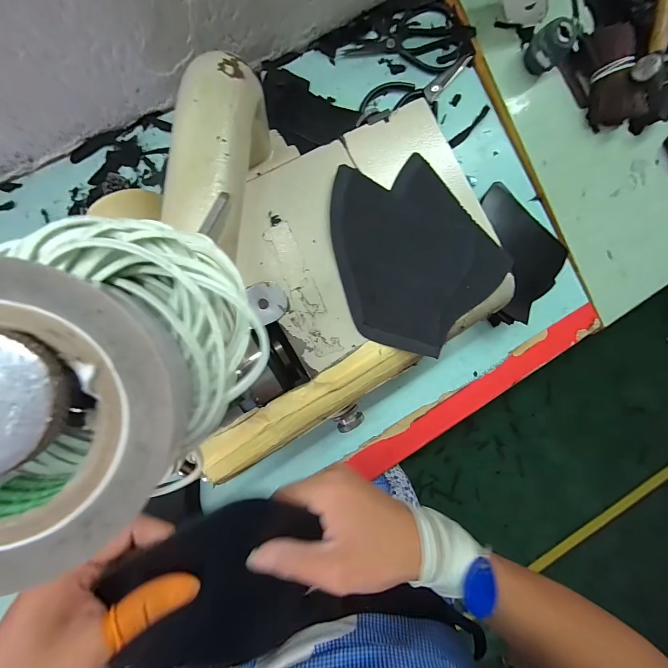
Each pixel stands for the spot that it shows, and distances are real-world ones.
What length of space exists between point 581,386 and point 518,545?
668mm

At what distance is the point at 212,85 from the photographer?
0.565ft

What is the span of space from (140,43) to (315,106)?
0.194 metres

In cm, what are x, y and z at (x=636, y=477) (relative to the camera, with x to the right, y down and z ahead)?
(116.3, 55.2, 127.0)

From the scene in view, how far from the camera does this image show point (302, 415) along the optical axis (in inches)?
11.30

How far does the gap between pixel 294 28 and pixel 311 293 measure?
34.1 centimetres

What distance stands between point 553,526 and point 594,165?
53.64 inches

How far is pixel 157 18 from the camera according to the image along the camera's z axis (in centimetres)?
30.5

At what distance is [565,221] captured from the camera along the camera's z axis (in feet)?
1.565

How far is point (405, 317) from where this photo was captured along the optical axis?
29.6 cm

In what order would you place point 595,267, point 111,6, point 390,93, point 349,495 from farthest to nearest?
1. point 595,267
2. point 390,93
3. point 111,6
4. point 349,495

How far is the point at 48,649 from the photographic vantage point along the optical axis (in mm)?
168

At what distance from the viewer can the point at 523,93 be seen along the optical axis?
0.466 metres

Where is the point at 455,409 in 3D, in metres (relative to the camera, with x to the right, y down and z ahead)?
(0.174, 0.108, 0.472)

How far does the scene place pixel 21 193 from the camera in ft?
1.220

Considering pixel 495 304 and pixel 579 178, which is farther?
pixel 579 178

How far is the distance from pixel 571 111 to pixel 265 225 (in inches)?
19.08

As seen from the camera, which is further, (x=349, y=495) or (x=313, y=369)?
(x=313, y=369)

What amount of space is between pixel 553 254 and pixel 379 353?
0.312 m

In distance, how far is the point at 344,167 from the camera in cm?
28.4

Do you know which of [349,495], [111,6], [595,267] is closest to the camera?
[349,495]

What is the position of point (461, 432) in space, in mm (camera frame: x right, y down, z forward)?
(476, 368, 1230)

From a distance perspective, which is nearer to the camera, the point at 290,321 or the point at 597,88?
the point at 290,321
